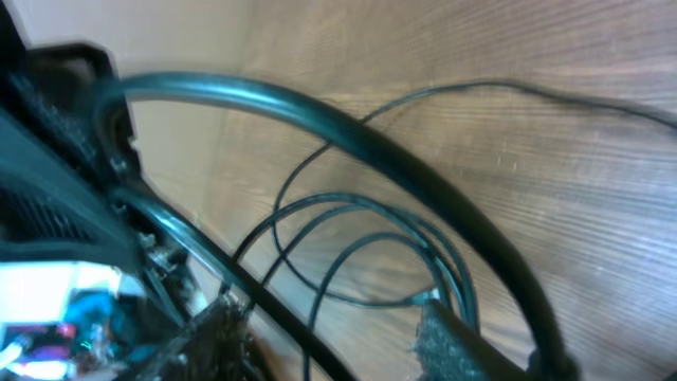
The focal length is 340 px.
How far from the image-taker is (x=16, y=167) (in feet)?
0.329

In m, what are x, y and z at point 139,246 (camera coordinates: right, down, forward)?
(-0.059, 0.017, 0.103)

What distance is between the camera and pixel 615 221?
0.183 m

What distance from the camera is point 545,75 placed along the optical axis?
0.230m

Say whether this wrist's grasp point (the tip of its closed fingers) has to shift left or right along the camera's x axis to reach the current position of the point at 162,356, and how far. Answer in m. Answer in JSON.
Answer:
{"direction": "left", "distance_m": 0.030}

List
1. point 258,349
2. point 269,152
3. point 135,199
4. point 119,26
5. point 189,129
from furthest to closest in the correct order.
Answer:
point 189,129 → point 119,26 → point 269,152 → point 258,349 → point 135,199

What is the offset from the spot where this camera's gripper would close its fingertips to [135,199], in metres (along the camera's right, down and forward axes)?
(-0.068, -0.031, 0.022)

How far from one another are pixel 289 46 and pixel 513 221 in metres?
0.528

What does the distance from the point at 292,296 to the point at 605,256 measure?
335mm

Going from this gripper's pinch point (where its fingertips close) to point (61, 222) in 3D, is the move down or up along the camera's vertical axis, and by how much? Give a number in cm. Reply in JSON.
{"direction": "up", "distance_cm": 2.4}

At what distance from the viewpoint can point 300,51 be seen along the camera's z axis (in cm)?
57.8

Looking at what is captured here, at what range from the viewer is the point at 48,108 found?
118 mm

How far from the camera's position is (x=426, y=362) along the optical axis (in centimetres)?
8.7

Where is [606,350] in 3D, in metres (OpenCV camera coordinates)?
(0.139, 0.083, 0.174)

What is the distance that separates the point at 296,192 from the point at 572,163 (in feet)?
1.116

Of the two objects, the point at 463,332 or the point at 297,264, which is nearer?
the point at 463,332

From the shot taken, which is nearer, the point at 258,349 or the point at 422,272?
the point at 422,272

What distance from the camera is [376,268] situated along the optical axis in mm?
323

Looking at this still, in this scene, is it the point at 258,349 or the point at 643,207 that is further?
the point at 258,349

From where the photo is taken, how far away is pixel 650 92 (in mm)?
182

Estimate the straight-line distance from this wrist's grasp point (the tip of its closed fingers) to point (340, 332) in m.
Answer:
0.273

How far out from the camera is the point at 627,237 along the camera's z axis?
0.580ft

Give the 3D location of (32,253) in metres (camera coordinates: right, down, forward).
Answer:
(-0.106, 0.023, 0.119)

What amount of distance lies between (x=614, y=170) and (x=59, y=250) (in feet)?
0.851

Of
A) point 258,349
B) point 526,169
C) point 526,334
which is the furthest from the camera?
point 258,349

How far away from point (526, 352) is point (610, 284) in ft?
0.205
